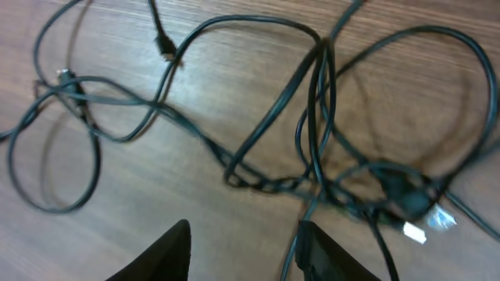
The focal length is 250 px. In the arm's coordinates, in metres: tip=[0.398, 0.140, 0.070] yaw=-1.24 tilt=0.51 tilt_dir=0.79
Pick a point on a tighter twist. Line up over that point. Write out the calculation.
Tighter twist: pixel (269, 186)
Going straight down, the gripper lands at: (276, 194)
Offset right in the image: about -0.004 m
Offset up in the image: about 0.006 m
Image right, in the arm's axes = (cos(yaw), sin(yaw)) = (cos(-1.24), sin(-1.24)) = (0.325, -0.946)
Image up, in the arm's axes = (-sin(yaw), cos(yaw)) = (0.946, 0.325)
Move = offset right * image right + offset up * image up = -0.004 * (0.325, -0.946) + 0.006 * (0.946, 0.325) = (0.004, 0.006) m
Target = tip + move = (0.398, 0.140) + (0.004, 0.006) = (0.402, 0.146) m
Distance to move = sqrt(0.004^2 + 0.006^2) = 0.007 m
Lined up before moving (within 0.02 m)? 0.007 < 0.02, so yes
